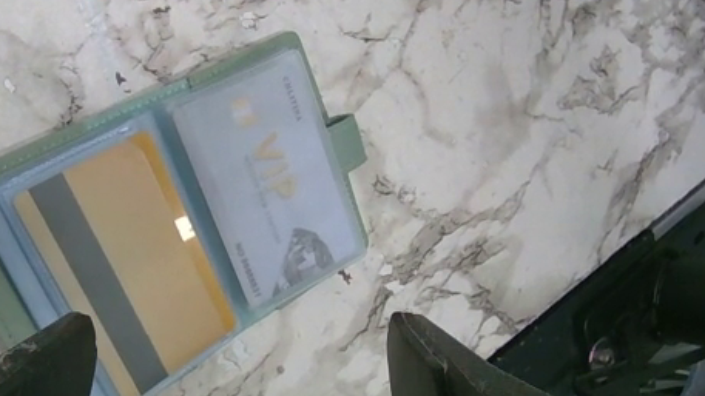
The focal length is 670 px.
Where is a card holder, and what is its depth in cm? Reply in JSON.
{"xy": [172, 205], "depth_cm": 24.5}
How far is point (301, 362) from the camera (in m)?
0.304
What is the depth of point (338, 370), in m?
0.316
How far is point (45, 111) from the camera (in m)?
0.228
